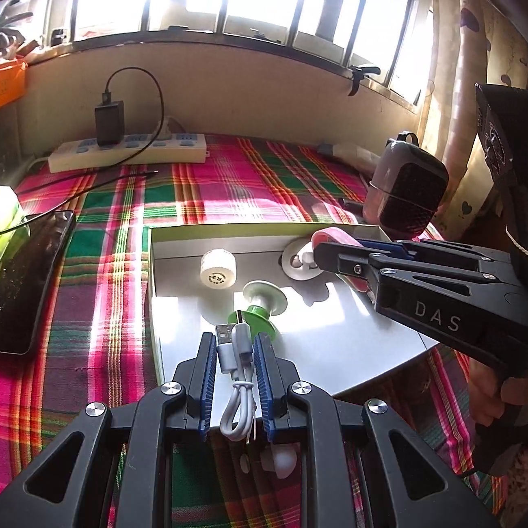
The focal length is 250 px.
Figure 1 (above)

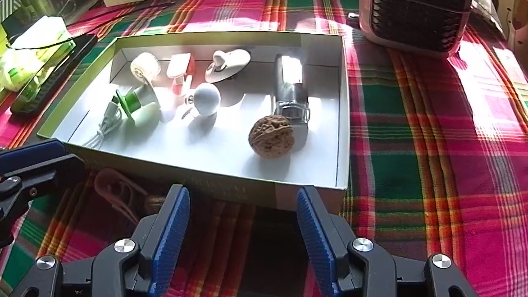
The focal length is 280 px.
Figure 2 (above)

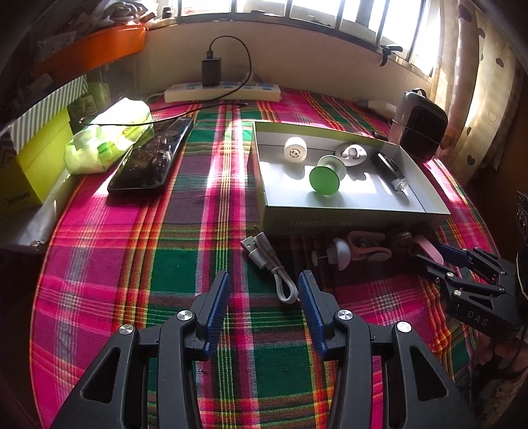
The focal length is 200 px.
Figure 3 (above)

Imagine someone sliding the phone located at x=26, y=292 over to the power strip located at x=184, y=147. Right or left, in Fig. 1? Right
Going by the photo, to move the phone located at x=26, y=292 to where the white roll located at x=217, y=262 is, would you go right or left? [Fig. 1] Right
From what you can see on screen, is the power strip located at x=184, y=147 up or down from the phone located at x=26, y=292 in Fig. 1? Up
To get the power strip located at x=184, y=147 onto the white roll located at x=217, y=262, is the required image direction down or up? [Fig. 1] Down
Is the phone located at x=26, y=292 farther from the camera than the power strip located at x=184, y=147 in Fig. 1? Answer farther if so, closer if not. Closer
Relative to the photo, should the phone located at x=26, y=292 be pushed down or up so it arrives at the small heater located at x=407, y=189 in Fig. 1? Up
